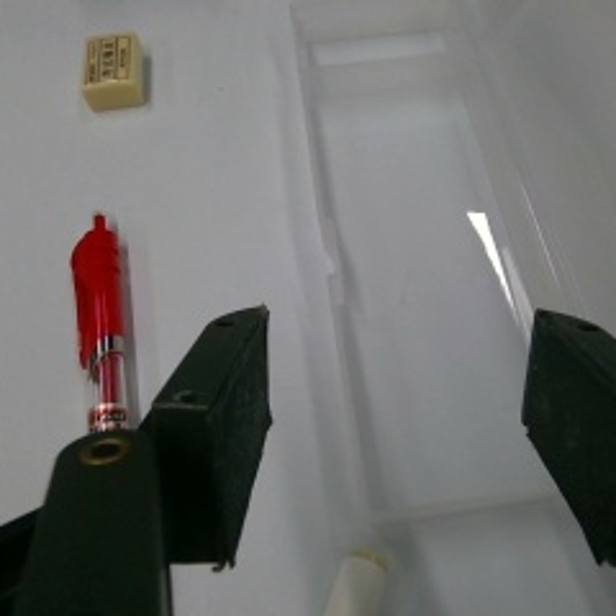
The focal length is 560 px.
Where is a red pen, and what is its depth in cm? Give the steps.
Position in the image: (96, 255)
Endpoints: (78, 324), (121, 322)
Size in the image = sqrt((121 - 78)^2 + (324 - 322)^2) = 43 px
Real size ≈ 1.4 cm
Distance from the camera = focal length * real size / size in the image = 560 * 1.4 / 43 = 18.2 cm
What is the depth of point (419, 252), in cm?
20.2
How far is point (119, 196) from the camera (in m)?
0.22
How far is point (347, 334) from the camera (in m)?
0.19
